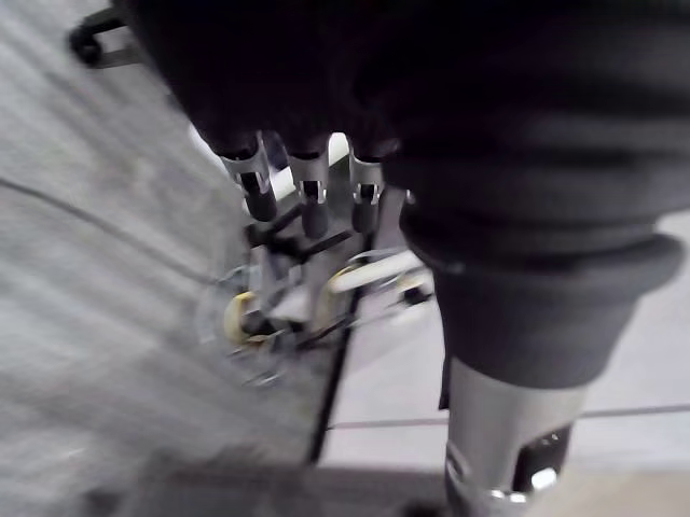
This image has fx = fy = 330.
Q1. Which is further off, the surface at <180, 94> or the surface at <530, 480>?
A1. The surface at <530, 480>

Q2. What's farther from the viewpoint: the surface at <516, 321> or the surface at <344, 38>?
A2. The surface at <516, 321>

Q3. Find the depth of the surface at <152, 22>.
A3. 2.5 in

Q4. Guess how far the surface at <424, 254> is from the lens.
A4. 3.1 in

